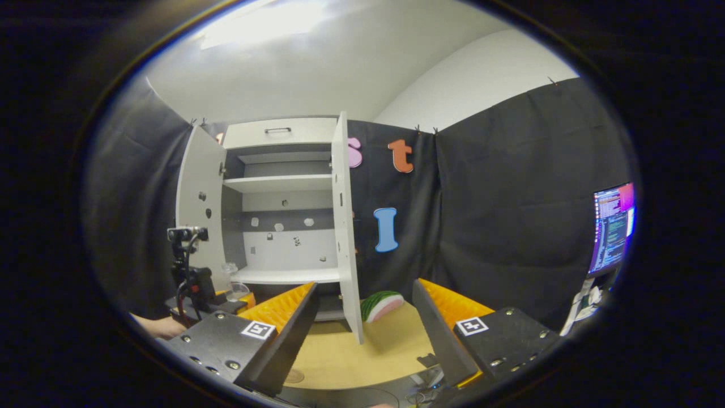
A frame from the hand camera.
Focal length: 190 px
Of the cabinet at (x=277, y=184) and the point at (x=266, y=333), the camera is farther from the cabinet at (x=277, y=184).
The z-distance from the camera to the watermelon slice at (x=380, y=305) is 31.7 inches.
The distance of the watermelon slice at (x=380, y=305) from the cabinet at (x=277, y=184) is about 32.4 inches.
